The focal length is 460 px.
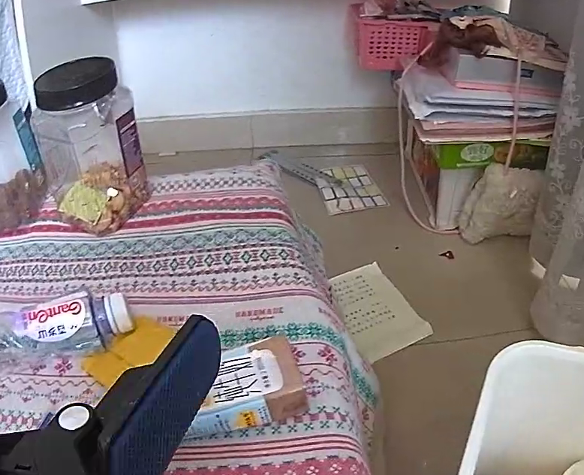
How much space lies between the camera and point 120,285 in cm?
41.4

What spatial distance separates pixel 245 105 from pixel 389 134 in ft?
1.223

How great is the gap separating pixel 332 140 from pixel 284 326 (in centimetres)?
85.0

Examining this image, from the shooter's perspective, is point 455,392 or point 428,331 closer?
point 455,392

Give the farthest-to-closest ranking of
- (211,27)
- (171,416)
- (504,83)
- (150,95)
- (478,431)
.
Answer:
(150,95), (211,27), (504,83), (478,431), (171,416)

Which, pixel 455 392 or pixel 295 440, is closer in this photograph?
pixel 295 440

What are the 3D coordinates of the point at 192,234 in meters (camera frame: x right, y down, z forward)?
(-0.103, -0.002, 0.471)

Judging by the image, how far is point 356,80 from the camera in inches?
42.31

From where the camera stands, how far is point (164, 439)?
0.088m

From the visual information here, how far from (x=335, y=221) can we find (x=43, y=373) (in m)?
0.663

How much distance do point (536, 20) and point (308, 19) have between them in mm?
514

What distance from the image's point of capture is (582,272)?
0.497m

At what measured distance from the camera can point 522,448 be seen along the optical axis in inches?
15.08

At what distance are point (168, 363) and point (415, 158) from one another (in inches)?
38.17

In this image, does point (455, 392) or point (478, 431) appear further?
point (455, 392)

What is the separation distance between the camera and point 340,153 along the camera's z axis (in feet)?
3.691

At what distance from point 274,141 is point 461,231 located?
1.782 ft

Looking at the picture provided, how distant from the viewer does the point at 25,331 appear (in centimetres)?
30.8

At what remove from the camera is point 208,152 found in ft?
3.836

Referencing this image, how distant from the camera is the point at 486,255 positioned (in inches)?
31.33

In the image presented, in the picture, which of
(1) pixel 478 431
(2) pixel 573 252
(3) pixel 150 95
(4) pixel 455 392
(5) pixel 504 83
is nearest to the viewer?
(1) pixel 478 431

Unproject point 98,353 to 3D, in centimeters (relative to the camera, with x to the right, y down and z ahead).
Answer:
(-16.0, 9.4, 34.3)

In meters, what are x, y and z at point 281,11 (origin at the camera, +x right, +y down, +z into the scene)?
(-0.046, -0.509, 0.975)
